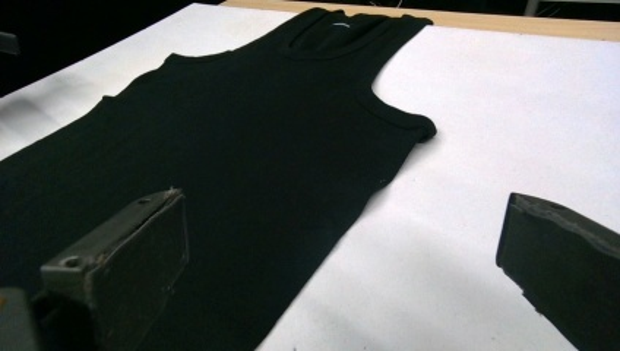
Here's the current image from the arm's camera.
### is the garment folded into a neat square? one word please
no

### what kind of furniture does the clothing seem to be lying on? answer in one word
table

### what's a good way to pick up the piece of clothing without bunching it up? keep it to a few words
grip it gently by the shoulders

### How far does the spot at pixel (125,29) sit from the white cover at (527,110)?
730 millimetres

